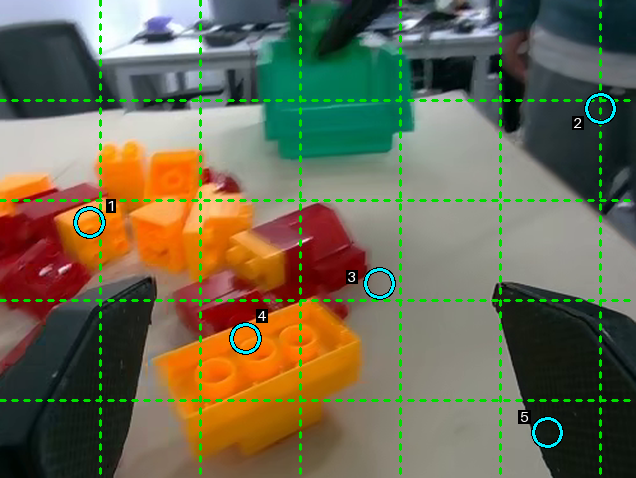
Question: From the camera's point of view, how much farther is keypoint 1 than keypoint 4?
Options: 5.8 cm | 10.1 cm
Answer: 10.1 cm

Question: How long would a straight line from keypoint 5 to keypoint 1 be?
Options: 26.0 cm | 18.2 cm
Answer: 26.0 cm

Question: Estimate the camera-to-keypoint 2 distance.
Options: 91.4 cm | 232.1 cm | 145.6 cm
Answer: 91.4 cm

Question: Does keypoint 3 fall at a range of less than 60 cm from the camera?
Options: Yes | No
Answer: Yes

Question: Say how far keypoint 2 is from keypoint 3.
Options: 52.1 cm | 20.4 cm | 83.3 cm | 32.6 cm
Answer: 83.3 cm

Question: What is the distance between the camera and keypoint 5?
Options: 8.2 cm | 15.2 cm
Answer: 8.2 cm

